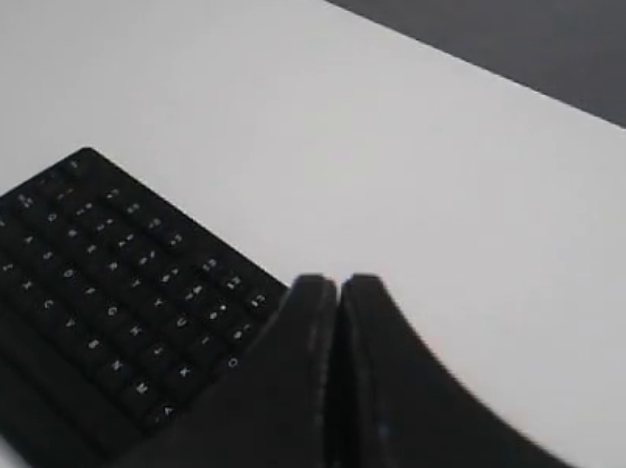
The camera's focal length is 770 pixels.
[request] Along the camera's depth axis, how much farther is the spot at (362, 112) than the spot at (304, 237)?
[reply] 3.9in
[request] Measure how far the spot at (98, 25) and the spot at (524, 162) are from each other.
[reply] 14.8in
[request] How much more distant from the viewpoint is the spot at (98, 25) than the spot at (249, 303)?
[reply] 9.3in
